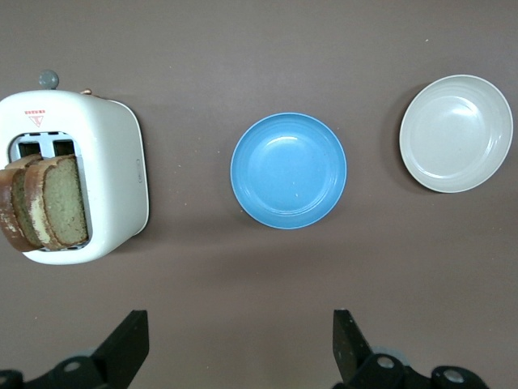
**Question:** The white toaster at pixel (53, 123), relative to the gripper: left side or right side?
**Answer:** left

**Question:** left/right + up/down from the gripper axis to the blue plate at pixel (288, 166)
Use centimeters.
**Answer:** 5.7 right / 8.3 up

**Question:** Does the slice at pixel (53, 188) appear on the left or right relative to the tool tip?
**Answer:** left

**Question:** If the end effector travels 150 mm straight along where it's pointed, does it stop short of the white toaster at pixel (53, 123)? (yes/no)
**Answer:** yes

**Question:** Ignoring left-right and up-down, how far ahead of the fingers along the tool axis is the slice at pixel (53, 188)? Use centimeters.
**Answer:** 19.1

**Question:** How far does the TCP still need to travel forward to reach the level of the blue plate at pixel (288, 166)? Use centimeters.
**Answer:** 39.5

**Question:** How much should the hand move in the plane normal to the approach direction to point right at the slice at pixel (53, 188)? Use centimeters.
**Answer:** 22.5 left / 5.6 up

